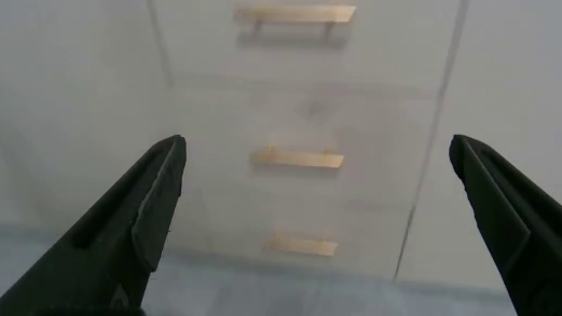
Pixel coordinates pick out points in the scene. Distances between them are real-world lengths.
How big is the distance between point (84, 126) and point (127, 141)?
0.273 feet

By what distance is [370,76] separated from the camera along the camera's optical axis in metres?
0.47

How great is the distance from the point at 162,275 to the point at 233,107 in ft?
1.82

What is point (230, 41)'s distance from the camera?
48.2cm

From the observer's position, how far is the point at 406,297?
80.4 centimetres

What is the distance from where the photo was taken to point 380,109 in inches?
19.70

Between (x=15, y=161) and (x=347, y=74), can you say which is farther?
(x=15, y=161)

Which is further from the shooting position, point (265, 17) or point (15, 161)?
point (15, 161)

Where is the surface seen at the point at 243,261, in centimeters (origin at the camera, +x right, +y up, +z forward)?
(-9.5, -26.2, 89.9)

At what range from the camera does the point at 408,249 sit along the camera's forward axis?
68.0 centimetres

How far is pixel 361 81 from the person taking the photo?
479 mm

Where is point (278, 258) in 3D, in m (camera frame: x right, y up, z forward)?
(-0.004, -0.222, 0.783)

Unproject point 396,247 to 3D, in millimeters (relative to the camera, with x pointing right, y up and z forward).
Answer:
(225, -175, 681)

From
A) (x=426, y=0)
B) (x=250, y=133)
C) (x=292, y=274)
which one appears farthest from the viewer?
(x=292, y=274)

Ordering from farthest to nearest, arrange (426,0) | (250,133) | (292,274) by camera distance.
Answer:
(292,274) → (250,133) → (426,0)

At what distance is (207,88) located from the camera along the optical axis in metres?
0.54

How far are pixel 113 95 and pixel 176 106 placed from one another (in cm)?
11.1

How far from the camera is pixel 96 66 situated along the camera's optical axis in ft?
1.84

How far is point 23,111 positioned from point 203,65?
1.299ft

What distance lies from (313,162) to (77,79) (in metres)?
0.41

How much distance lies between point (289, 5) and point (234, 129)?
22.1cm

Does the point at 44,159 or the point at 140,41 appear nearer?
the point at 140,41

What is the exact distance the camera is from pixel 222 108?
55.6 cm
